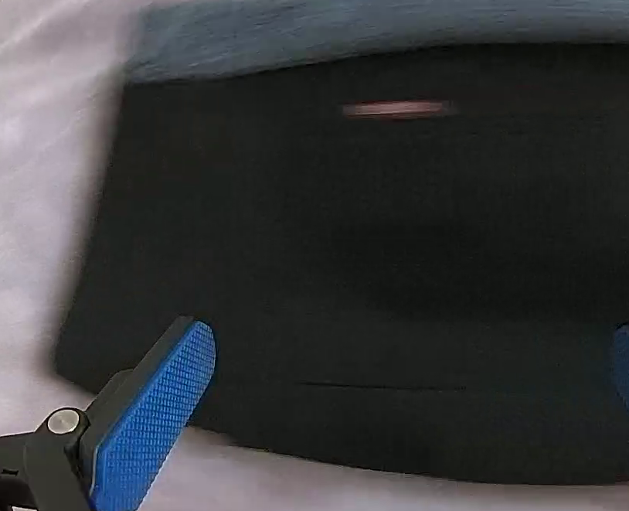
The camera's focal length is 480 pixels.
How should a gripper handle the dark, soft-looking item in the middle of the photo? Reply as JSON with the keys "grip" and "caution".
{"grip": "pinch a fold or an edge gently between the fingers", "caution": "lift slowly so the fabric does not slip or bunch up"}
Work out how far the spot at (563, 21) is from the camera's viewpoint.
13.4 centimetres
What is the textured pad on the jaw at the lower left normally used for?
Gripping objects without slipping
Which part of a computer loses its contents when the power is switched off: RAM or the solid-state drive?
RAM
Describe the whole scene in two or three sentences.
A large piece of black fabric lies on a pale, whitish surface, with a grey-blue band along its upper edge and a small reddish mark near the top. A gripper finger with a textured blue pad reaches in at the lower left, and a bit of another blue pad shows at the right edge. The picture is somewhat blurred.
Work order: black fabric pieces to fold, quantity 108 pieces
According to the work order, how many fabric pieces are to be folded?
108 pieces
